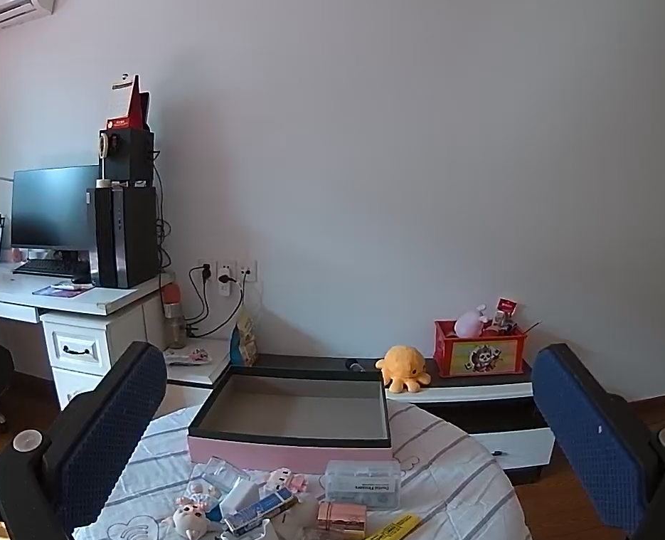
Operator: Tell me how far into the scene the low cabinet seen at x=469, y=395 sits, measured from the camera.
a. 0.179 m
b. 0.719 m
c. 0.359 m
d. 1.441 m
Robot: d
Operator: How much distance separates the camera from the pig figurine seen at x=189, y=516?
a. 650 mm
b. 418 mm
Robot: b
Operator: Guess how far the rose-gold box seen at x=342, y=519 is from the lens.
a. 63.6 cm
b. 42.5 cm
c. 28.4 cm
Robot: b
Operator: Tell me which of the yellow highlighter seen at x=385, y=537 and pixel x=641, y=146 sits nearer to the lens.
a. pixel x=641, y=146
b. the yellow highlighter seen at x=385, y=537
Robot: b
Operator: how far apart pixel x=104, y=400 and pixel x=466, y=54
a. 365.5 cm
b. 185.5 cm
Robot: b
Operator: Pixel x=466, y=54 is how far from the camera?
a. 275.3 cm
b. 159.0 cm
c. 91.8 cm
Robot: b
